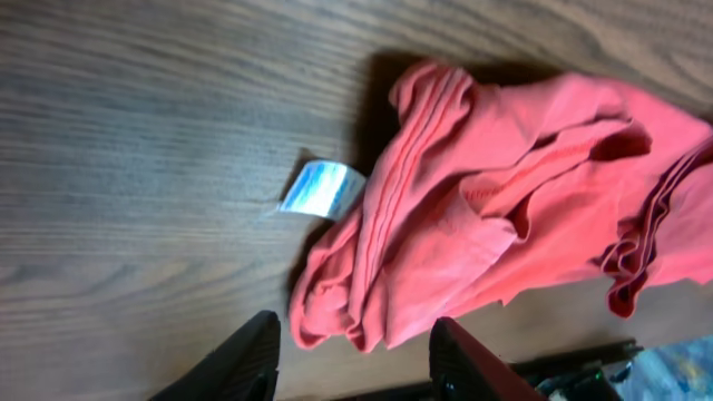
In the image, to point at the red cloth at column 518, row 166, up or down for the end effector?

up

Figure out the three-component gripper-frame offset to the white tag at column 328, row 185. I need it in millimetres. A rough figure will do.

14 to the left, then 1 up, then 93 forward

Is the red cloth at column 518, row 166 sitting left or right of the fingertips?

right

